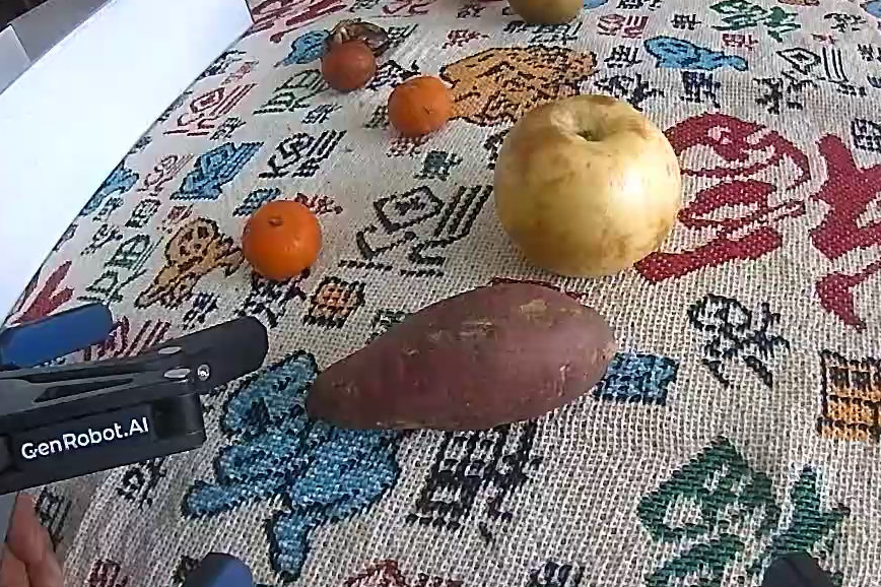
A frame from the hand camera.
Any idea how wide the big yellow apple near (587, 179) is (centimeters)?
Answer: To grasp the big yellow apple near (587, 179), the gripper must open about 6.2 centimeters.
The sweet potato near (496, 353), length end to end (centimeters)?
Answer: Measured along its longest side, the sweet potato near (496, 353) is about 9.2 centimeters.
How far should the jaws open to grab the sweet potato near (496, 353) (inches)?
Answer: In reality, the sweet potato near (496, 353) is 1.4 inches wide.
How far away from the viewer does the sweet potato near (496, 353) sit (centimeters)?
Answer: The sweet potato near (496, 353) has a depth from the camera of 16.4 centimeters.
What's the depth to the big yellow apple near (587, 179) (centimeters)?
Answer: Looking through the camera, the big yellow apple near (587, 179) is about 18.2 centimeters away.
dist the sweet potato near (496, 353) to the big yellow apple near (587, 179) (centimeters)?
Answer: The vector from the sweet potato near (496, 353) to the big yellow apple near (587, 179) has a length of 6.3 centimeters.
